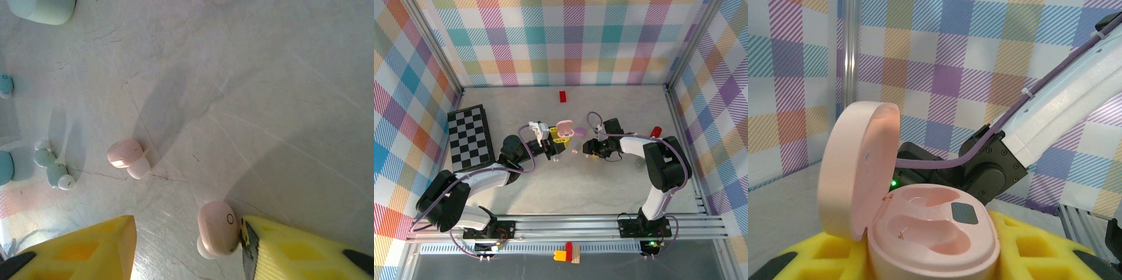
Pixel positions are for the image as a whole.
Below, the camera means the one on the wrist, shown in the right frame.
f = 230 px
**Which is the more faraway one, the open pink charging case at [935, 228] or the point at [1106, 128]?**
The point at [1106, 128]

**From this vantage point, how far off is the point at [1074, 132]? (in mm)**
615 mm

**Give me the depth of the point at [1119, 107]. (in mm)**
568 mm

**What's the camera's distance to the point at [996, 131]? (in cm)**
26.8 cm

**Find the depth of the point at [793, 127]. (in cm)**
63.4 cm

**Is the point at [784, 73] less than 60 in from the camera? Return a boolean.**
True

